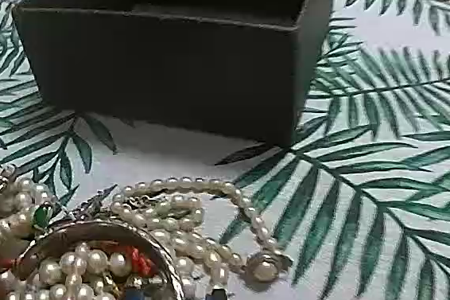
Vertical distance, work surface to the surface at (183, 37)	49mm
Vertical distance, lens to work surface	143mm
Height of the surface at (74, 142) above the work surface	0mm
